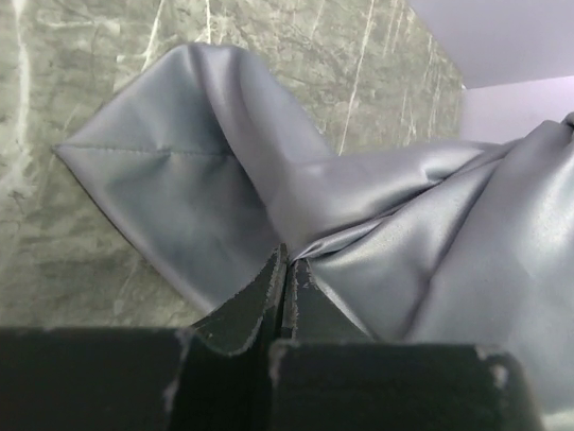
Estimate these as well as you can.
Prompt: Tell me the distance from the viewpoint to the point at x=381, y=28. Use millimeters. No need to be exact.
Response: It's 425 millimetres away.

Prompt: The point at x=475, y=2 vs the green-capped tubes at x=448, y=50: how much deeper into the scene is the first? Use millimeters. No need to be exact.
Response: I don't see any green-capped tubes in this image.

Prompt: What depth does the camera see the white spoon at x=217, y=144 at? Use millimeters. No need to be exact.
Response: I don't see the white spoon anywhere in the frame.

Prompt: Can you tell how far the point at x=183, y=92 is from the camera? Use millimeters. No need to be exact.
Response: Somewhere near 220 millimetres.

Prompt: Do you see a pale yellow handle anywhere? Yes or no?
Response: no

